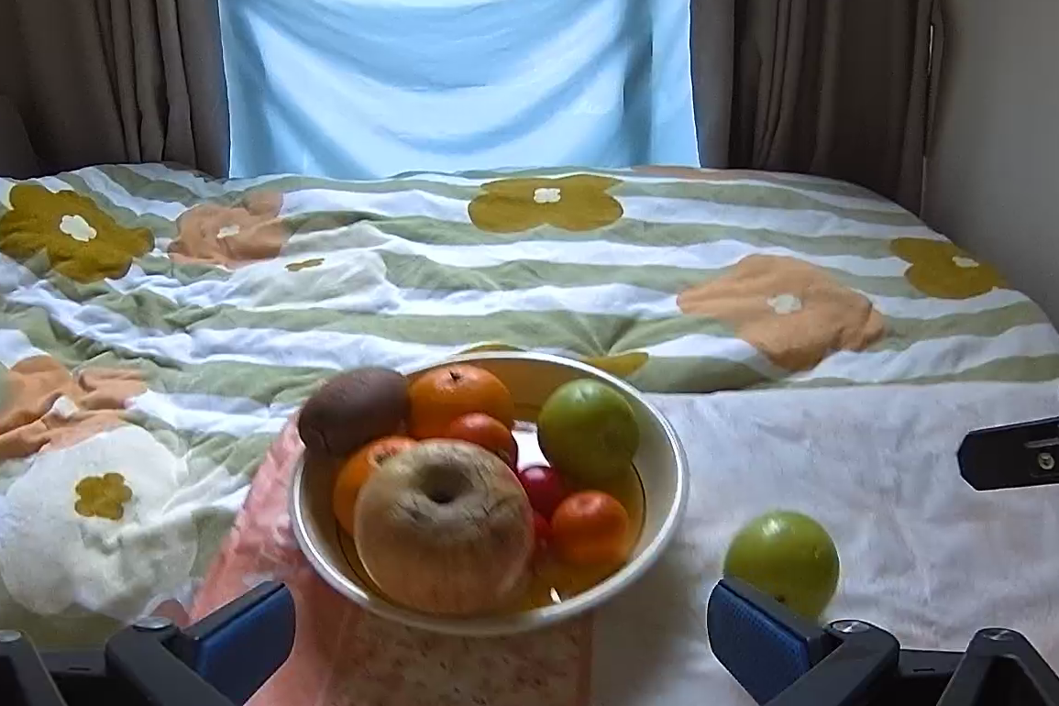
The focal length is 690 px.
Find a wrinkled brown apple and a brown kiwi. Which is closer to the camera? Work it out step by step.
Wrinkled brown apple: pixel (446, 518), depth ≈ 25.5 cm
Brown kiwi: pixel (358, 406), depth ≈ 34.7 cm
Depths: 25.5 < 34.7
Closer to the camera: wrinkled brown apple
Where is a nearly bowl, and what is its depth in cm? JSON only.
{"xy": [532, 378], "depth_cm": 41.6}
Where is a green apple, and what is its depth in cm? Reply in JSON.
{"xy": [787, 556], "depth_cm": 27.1}
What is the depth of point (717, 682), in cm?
27.6
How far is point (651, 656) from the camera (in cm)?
28.9
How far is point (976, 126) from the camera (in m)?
1.049
